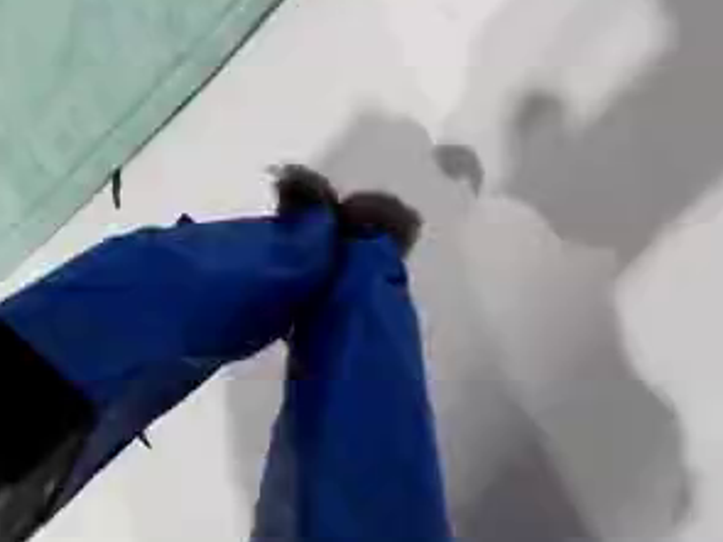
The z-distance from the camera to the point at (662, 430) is 166 millimetres.
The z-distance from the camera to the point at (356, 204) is 185 millimetres.
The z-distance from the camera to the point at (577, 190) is 168 millimetres.
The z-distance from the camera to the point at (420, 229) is 181 millimetres.
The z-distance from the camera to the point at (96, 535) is 220 millimetres.
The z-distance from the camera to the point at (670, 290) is 163 millimetres.
